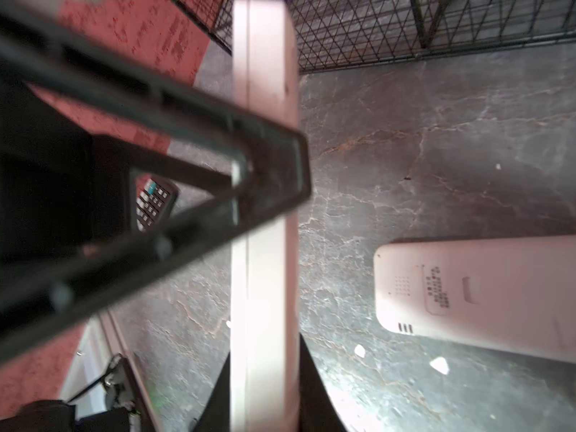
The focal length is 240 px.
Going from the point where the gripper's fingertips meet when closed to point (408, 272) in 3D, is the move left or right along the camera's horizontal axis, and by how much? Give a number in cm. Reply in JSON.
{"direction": "right", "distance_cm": 8.7}

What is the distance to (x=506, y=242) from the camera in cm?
14.5

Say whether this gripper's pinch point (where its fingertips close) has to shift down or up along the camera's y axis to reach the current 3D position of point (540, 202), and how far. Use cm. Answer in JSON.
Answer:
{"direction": "up", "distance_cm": 5.6}

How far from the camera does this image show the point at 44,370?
470mm

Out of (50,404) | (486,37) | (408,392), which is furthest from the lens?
(50,404)

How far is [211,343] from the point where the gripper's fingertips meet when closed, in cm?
21.3

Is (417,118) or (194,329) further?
(194,329)

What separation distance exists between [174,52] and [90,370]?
62.6 centimetres

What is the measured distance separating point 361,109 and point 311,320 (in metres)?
0.185

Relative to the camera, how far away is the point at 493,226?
0.162 m

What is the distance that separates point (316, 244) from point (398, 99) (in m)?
0.136

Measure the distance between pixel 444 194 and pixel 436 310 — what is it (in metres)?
0.075

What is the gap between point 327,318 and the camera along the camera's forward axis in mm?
205

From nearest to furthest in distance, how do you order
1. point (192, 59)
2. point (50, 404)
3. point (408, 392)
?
point (408, 392)
point (50, 404)
point (192, 59)

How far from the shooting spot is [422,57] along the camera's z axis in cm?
21.0

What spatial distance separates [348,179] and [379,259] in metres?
0.076

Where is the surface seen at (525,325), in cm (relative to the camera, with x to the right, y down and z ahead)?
(11.5, 5.0, 13.3)

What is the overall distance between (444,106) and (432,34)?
0.064 metres

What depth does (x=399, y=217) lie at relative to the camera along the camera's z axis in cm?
19.3

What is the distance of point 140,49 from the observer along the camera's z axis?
446 millimetres

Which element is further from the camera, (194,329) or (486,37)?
(194,329)

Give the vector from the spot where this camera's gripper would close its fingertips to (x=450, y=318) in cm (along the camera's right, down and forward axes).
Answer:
(10.2, 0.6, 5.4)

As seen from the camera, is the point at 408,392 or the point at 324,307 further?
the point at 324,307

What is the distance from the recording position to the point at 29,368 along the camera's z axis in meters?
0.449

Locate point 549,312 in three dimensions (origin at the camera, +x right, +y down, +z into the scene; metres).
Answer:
(0.123, 0.042, 0.129)

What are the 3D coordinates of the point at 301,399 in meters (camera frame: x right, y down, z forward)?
(0.003, 0.040, 0.058)

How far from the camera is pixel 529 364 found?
141 millimetres
